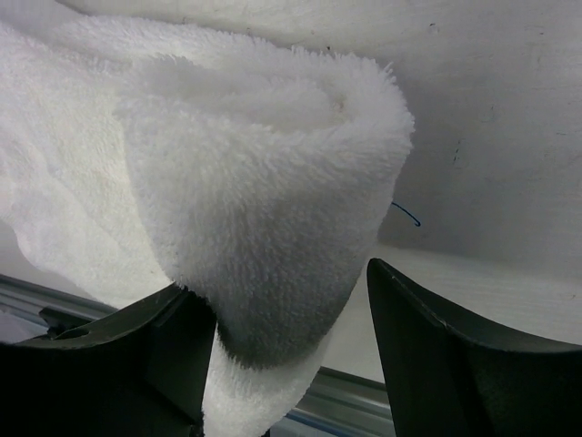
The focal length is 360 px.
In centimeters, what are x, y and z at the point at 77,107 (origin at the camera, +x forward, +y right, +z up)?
(16.4, -10.2, 5.4)

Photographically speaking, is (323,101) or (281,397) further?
(281,397)

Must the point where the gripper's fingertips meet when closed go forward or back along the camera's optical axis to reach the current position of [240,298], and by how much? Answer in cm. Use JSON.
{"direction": "back", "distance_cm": 3.5}

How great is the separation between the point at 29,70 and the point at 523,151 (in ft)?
0.688

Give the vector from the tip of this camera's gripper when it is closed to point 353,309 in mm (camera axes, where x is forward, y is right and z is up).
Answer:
(47, 32, -29)

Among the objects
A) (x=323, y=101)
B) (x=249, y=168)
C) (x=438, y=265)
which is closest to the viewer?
(x=249, y=168)

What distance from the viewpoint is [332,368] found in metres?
0.243

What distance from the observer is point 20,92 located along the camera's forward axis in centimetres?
17.4

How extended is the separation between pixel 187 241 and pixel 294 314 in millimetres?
43

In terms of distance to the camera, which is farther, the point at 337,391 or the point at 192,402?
the point at 337,391

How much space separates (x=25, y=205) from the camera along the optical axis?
0.245 metres

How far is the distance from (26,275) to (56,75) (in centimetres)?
39.8

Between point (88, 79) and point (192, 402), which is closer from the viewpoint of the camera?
point (192, 402)

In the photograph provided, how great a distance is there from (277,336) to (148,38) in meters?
0.127

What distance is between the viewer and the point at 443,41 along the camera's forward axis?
0.104 metres

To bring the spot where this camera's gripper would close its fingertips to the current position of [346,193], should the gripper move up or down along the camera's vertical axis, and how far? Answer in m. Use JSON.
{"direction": "up", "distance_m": 0.026}

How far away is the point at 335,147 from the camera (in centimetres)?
9.2

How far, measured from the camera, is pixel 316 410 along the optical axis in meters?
0.288

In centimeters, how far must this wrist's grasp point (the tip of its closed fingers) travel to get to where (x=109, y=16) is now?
13.3

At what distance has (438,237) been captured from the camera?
14.4 centimetres

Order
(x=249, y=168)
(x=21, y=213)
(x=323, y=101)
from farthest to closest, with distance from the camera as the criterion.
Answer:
(x=21, y=213)
(x=323, y=101)
(x=249, y=168)

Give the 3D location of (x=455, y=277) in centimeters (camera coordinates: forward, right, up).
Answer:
(15.2, 6.7, -2.3)

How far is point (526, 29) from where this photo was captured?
9.5 centimetres

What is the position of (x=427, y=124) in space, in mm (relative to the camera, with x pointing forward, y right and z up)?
(120, 44, 34)

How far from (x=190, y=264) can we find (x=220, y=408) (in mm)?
95

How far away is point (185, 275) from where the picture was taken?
0.116 m

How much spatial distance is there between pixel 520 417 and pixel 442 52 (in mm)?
97
